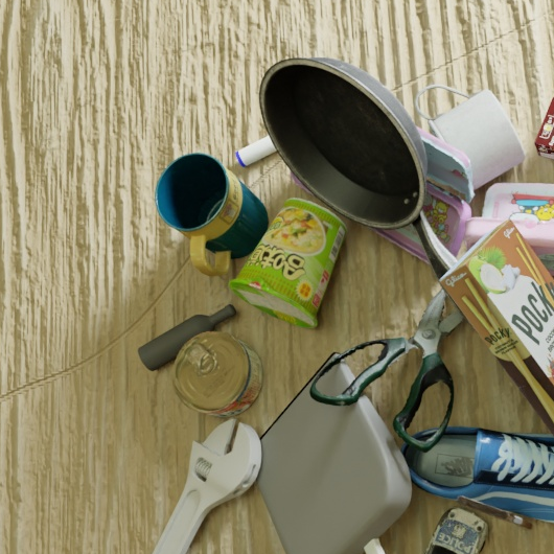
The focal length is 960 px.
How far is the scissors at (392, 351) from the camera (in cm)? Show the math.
Edge pixels: (458, 310), (397, 436)
Actual size across the view ≈ 13.4 cm
Size in pixels = √((458 - 397)² + (436 - 310)²) = 140 px
Depth = focal length · actual size / size in pixels = 960 · 13.4 / 140 = 91.9 cm
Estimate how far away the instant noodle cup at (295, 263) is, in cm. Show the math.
Edge pixels: (316, 203), (268, 314)
Actual size across the view ≈ 12.4 cm
Size in pixels = √((316 - 268)² + (314 - 203)²) = 121 px
Depth = focal length · actual size / size in pixels = 960 · 12.4 / 121 = 98.4 cm
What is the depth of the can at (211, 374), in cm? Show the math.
Edge pixels: (172, 374), (263, 374)
Actual size across the view ≈ 9.4 cm
Size in pixels = 263 - 172 = 91 px
Depth = focal length · actual size / size in pixels = 960 · 9.4 / 91 = 99.2 cm
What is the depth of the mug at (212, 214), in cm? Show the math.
Edge pixels: (169, 165), (247, 255)
Actual size across the view ≈ 12.5 cm
Size in pixels = √((247 - 169)² + (255 - 165)²) = 119 px
Depth = focal length · actual size / size in pixels = 960 · 12.5 / 119 = 100.8 cm
